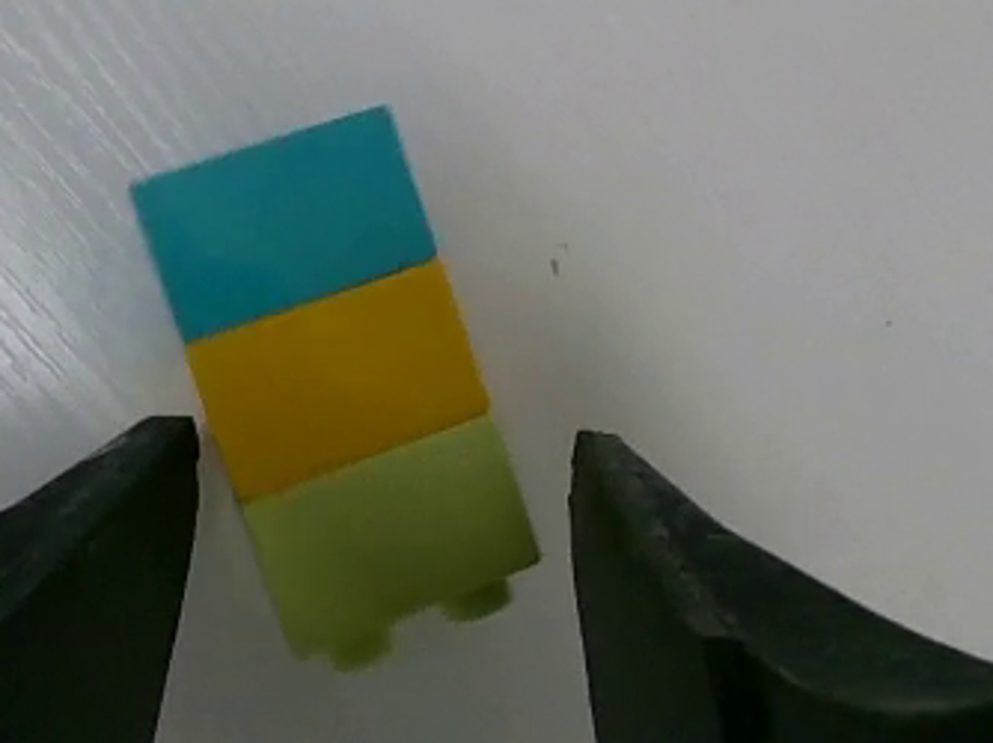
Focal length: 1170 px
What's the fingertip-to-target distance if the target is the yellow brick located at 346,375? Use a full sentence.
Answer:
Distance from the claw tips to the yellow brick located at 346,375 is estimated at 20 millimetres.
